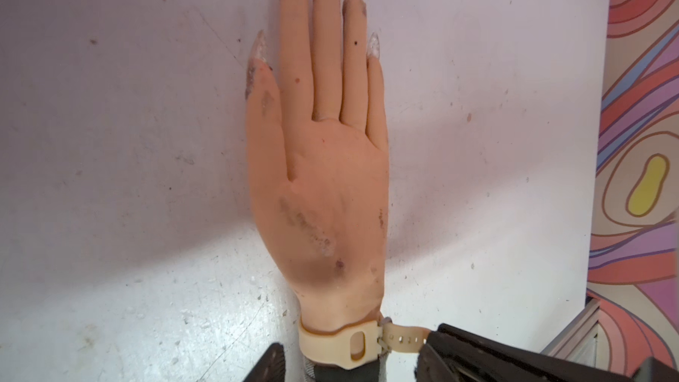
How far is it, along the gripper's heading, from the fingertips to the beige strap at (387, 336)? Answer in mm.
=> approx. 40 millimetres
How far apart sideways are the gripper tips and the beige strap at (387, 336), and in what direction? Answer in mm.
=> right 25 millimetres
